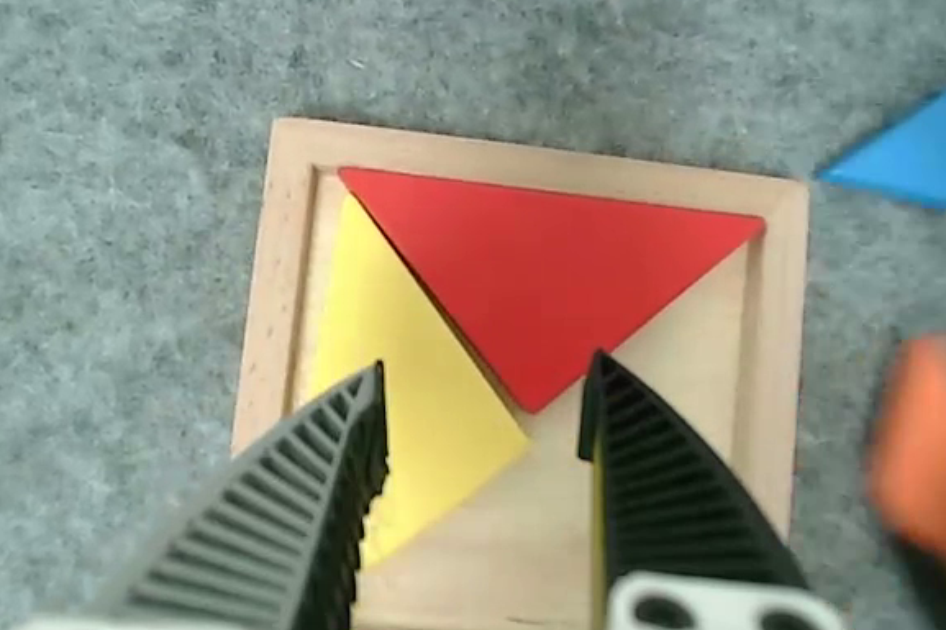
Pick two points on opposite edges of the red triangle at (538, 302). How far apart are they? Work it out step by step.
True size ≈ 4.8 cm
Edge pixels: (526, 408), (552, 192)
Apparent size = sqrt((552 - 526)^2 + (408 - 192)^2) = 218 px
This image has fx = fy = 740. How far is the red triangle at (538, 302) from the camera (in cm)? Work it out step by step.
Depth = focal length * true size / apparent size = 740 * 4.8 / 218 = 16.3 cm
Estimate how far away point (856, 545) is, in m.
0.174
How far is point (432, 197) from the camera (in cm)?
16.4
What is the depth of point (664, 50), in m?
0.180
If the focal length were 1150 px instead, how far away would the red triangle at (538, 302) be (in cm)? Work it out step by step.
Depth = focal length * true size / apparent size = 1150 * 4.8 / 218 = 25.3 cm
